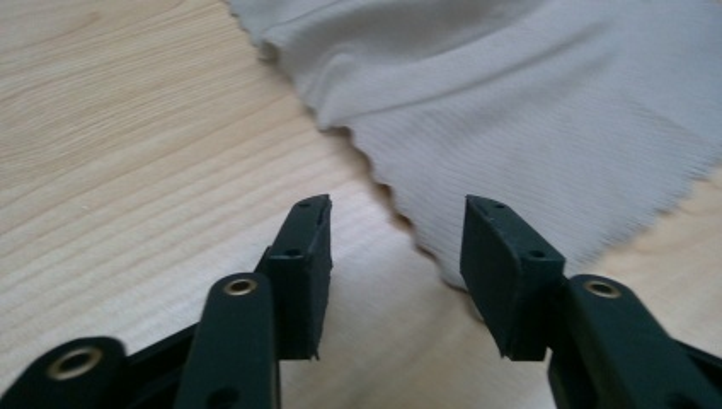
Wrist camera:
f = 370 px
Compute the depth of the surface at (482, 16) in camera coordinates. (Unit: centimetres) Maybe 19.7 centimetres.
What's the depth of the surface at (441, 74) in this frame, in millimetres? Around 170 millimetres.
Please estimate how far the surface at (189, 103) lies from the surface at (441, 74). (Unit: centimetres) Roughly 11.1 centimetres in a straight line.
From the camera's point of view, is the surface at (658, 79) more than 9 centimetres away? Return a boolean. True
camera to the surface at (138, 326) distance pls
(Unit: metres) Depth: 0.103 metres.
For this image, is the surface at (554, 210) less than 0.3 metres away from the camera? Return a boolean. True
